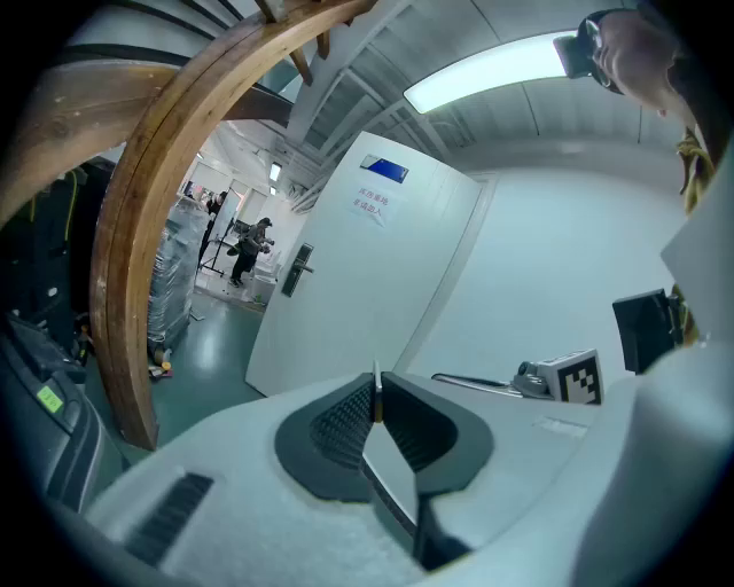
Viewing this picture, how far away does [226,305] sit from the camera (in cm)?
204.6

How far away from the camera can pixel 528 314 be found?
57.0 centimetres

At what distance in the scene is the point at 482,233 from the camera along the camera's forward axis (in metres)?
0.852

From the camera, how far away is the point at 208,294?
198.2cm

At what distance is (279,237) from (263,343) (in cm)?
480.0

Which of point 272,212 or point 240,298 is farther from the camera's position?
point 272,212

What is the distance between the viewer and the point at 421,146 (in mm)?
1204

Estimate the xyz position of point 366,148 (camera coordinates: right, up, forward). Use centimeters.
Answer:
(-2.2, 93.3, 93.3)

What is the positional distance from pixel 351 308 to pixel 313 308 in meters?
0.232

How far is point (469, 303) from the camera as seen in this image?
803 mm

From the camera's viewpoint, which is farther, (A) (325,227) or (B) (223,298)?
(B) (223,298)

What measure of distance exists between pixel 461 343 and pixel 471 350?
62mm

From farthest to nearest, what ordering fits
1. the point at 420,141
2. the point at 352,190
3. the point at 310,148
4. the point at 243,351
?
the point at 310,148, the point at 243,351, the point at 420,141, the point at 352,190

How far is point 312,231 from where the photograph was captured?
986 mm

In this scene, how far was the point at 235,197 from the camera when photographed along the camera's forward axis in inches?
93.37

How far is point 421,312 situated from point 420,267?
0.260 meters

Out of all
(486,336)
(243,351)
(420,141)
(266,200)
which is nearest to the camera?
(486,336)

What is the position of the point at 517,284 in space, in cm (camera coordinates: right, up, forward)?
(66.4, 3.2, 63.9)

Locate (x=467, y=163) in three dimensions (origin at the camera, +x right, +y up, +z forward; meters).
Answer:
(0.769, 1.019, 1.073)

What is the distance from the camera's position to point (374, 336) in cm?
100.1

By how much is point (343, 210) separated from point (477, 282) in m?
0.850

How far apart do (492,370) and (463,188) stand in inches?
41.12
